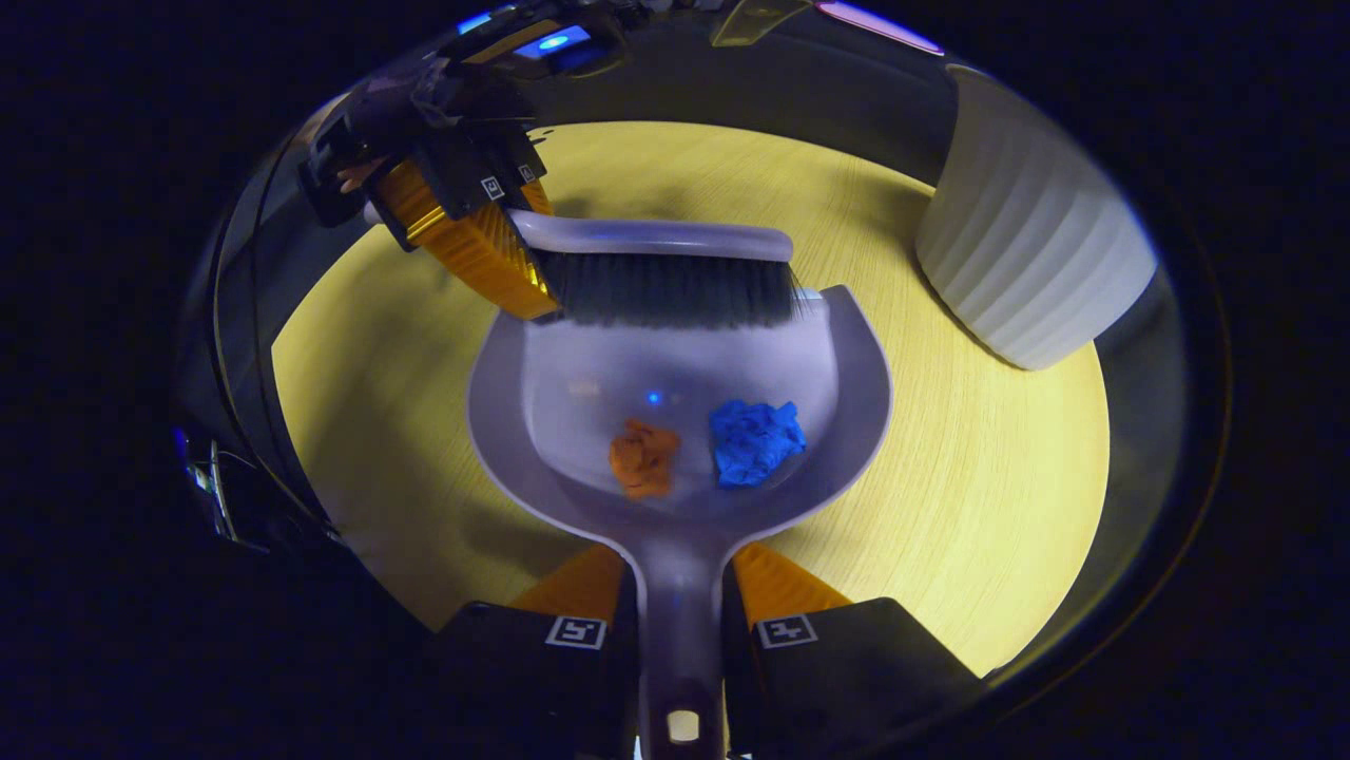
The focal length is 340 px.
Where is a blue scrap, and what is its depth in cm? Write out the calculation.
Position in the image: (754, 438)
Edges: (711, 447), (805, 438)
Size in pixels = √((805 − 711)² + (447 − 438)²) = 94 px
Actual size ≈ 4.2 cm
Depth = focal length × actual size / size in pixels = 340 × 4.2 / 94 = 15.2 cm
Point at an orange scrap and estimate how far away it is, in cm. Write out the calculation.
Position in the image: (644, 457)
Edges: (609, 454), (671, 467)
Size in pixels = √((671 − 609)² + (467 − 454)²) = 63 px
Actual size ≈ 2.8 cm
Depth = focal length × actual size / size in pixels = 340 × 2.8 / 63 = 15.1 cm
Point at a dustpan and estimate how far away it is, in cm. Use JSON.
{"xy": [496, 422], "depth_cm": 13.9}
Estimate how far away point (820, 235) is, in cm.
21.5
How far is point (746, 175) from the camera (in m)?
0.263
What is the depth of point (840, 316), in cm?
15.3
